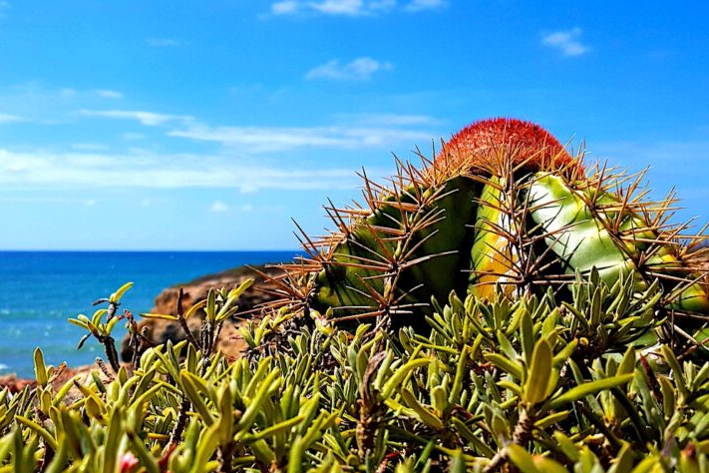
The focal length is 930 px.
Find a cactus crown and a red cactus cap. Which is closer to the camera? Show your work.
Cactus crown: at (500, 235), depth ~ 50.2 cm
Red cactus cap: at (503, 146), depth ~ 55.9 cm
Depths: 50.2 < 55.9
Closer: cactus crown
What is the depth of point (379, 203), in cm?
55.0
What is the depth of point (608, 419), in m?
0.34
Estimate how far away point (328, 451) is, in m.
0.33
